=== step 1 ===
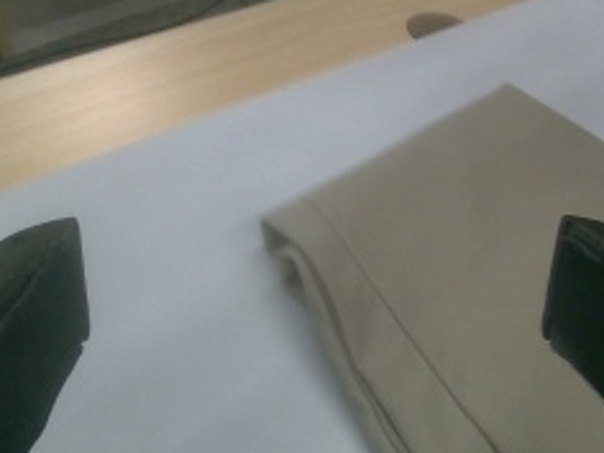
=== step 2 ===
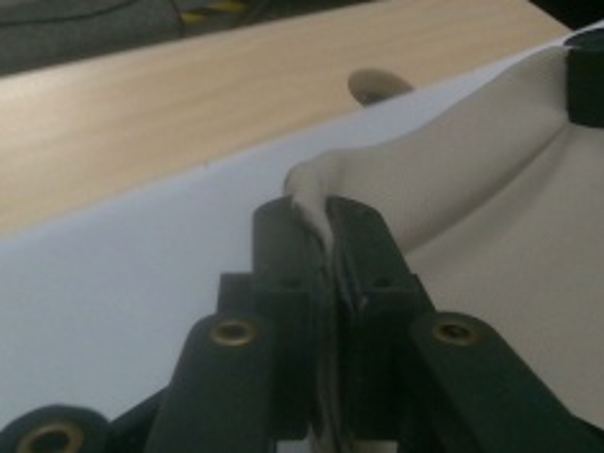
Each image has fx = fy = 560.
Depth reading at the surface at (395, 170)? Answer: 157 millimetres.
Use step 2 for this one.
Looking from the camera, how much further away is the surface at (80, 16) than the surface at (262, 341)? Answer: 1282 millimetres.
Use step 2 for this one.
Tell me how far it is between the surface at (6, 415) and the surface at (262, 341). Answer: 114 millimetres.
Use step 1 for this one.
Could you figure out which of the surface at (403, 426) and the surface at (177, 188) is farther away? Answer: The surface at (177, 188).
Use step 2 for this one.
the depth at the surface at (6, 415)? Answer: 146 millimetres.
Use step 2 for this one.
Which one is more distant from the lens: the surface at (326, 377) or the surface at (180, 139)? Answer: The surface at (180, 139).
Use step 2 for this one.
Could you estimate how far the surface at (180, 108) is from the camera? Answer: 279 millimetres.
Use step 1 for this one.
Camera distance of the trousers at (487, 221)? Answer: 232 millimetres.
